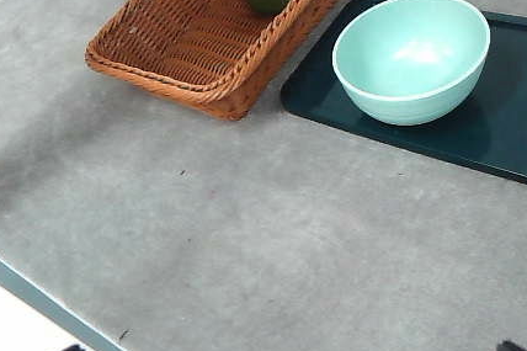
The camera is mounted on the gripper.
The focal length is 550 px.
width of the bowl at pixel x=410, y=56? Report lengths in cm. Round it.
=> Probably around 12 centimetres.
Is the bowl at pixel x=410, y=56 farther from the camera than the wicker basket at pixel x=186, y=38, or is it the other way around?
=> The wicker basket sits farther back.
